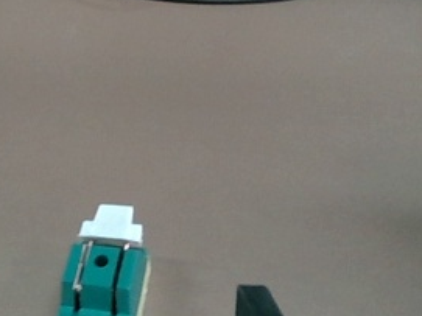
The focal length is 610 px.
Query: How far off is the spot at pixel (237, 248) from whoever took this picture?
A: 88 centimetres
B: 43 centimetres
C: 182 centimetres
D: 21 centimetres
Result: B: 43 centimetres
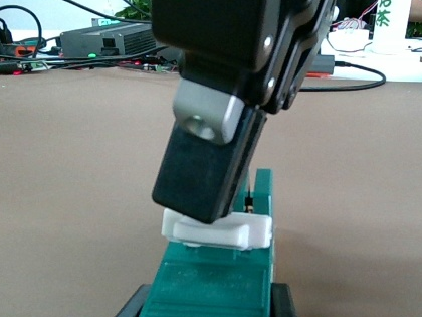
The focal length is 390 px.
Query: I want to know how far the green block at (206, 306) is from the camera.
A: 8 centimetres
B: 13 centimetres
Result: B: 13 centimetres
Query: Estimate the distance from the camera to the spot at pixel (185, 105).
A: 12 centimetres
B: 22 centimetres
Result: A: 12 centimetres
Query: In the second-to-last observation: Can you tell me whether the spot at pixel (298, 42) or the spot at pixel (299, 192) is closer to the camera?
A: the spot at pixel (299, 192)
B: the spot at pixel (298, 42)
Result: A: the spot at pixel (299, 192)
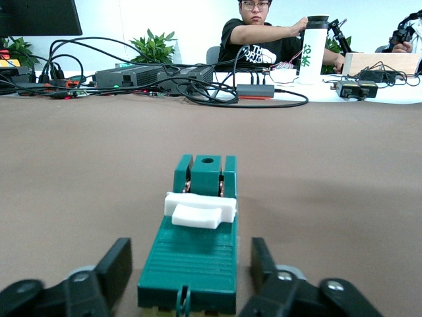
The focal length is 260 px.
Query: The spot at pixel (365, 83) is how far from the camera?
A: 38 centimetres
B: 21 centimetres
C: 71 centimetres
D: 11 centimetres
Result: C: 71 centimetres
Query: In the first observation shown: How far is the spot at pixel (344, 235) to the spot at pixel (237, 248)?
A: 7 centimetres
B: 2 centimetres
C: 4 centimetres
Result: A: 7 centimetres
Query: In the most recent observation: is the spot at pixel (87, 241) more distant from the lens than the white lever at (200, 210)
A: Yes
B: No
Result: A: Yes
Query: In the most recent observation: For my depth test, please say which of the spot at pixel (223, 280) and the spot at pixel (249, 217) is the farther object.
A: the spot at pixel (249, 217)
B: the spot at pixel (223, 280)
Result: A: the spot at pixel (249, 217)
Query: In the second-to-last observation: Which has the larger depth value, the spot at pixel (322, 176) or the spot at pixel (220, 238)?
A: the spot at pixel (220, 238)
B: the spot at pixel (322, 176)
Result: B: the spot at pixel (322, 176)
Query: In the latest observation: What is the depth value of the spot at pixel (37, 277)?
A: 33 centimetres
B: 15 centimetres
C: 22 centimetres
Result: B: 15 centimetres
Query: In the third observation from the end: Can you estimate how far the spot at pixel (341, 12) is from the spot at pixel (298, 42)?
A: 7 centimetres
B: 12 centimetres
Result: A: 7 centimetres
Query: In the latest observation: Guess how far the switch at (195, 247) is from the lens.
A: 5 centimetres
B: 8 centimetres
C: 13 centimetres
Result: C: 13 centimetres
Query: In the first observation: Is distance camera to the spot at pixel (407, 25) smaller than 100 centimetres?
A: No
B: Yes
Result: B: Yes
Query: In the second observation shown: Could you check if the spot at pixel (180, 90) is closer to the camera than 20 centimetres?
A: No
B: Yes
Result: B: Yes
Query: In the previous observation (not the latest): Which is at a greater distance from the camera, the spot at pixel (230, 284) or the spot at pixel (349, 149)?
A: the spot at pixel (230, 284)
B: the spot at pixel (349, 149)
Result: B: the spot at pixel (349, 149)
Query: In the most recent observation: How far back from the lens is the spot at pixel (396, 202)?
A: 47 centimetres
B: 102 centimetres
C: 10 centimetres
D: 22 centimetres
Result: D: 22 centimetres
